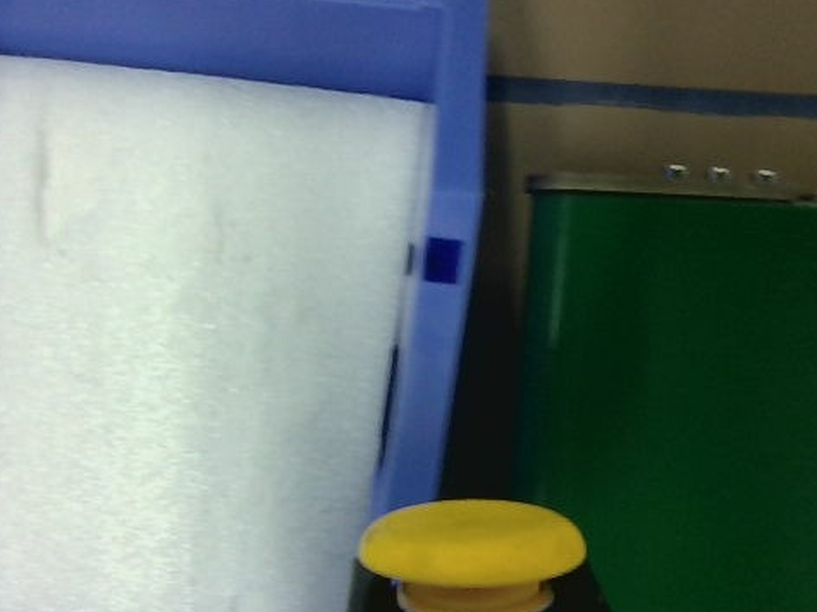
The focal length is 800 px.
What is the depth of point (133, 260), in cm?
28.4
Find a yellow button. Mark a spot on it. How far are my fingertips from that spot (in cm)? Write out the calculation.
Where the fingertips would meet: pixel (467, 608), depth ~ 16.0 cm
Yellow button: pixel (472, 544), depth ~ 13.9 cm
Forward = object depth - fingertip depth = 13.9 - 16.0 = -2.1 cm
Right of the fingertips ~ -0.1 cm
Down from the fingertips ~ -1.9 cm
Distance = sqrt(forward**2 + right**2 + down**2) = sqrt((-2.1)**2 + (-0.1)**2 + (-1.9)**2) = 2.8 cm
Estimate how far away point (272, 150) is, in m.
0.283
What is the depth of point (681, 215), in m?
0.245
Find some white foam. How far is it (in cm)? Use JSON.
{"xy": [169, 272], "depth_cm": 28.5}
